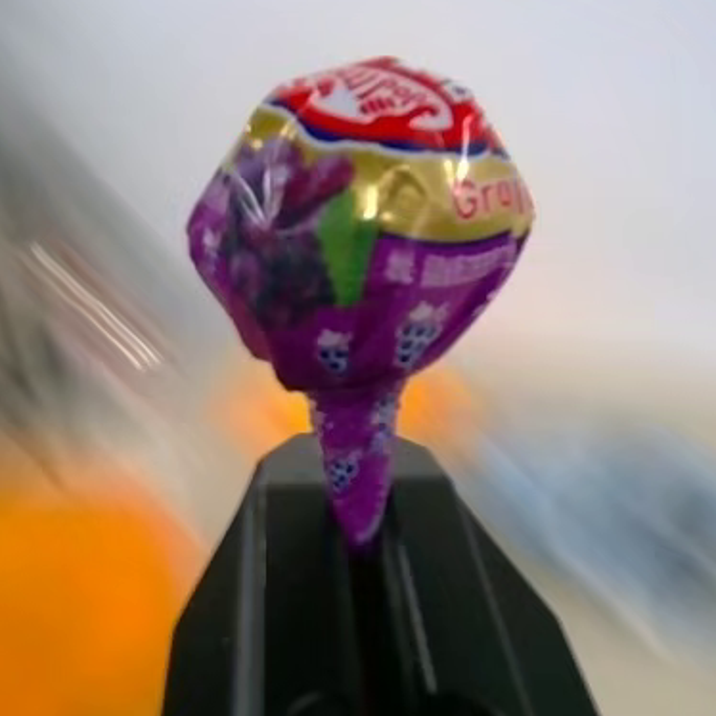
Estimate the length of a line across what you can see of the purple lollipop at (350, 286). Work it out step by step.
Actual span ≈ 2.9 cm
Endpoints: (195, 206), (454, 340)
Span in the image = sqrt((454 - 195)^2 + (340 - 206)^2) = 292 px
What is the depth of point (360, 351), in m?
0.07
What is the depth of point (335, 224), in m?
0.06
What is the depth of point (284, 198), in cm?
6.7
